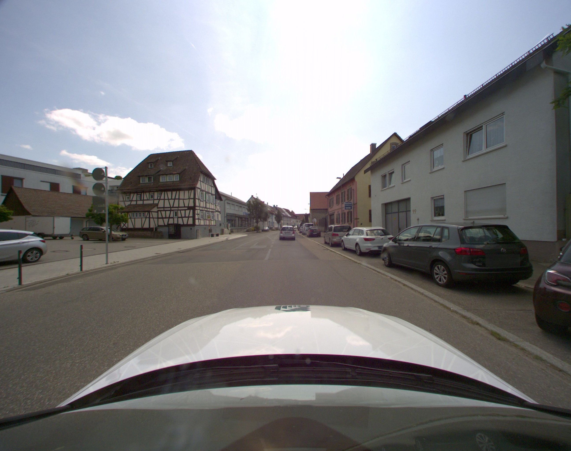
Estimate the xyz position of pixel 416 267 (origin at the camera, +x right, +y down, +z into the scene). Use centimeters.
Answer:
(364, 122, 614)

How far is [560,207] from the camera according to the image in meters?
7.16

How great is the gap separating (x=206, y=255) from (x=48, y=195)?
32969mm

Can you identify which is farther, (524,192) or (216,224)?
(216,224)

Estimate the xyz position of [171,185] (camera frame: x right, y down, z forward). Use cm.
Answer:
(-1521, -495, 2759)

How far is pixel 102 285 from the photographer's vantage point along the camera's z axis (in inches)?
230

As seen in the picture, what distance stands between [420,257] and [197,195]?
2697 cm

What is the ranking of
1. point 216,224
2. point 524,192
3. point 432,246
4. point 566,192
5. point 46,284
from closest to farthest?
point 432,246 < point 46,284 < point 566,192 < point 524,192 < point 216,224

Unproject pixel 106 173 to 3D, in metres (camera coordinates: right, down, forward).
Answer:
(-8.40, -2.28, 9.81)

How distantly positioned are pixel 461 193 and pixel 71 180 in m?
58.1

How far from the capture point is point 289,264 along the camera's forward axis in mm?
8325

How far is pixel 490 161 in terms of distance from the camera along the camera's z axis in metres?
9.38

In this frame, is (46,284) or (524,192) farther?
(524,192)

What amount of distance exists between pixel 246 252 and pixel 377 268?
7.76 metres

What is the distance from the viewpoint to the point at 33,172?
35.3m

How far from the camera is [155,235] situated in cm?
2693

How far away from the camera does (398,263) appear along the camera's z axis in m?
7.29

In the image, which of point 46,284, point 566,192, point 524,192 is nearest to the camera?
point 46,284

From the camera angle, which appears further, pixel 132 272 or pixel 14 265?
pixel 14 265

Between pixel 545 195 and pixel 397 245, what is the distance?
5.62 metres

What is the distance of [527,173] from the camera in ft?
26.2

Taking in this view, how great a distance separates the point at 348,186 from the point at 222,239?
18192 millimetres

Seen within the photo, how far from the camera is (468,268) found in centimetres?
463
